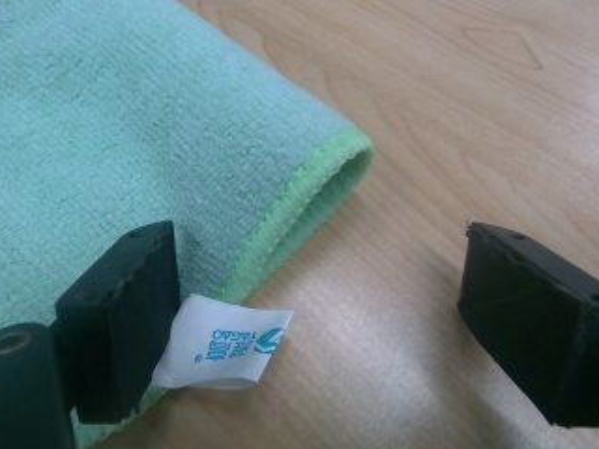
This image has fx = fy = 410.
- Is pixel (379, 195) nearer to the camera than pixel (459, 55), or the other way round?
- Pixel (379, 195), it seems.
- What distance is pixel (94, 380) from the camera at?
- It's about 2.5 inches away.
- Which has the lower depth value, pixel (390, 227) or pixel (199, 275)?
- It looks like pixel (199, 275) is nearer.
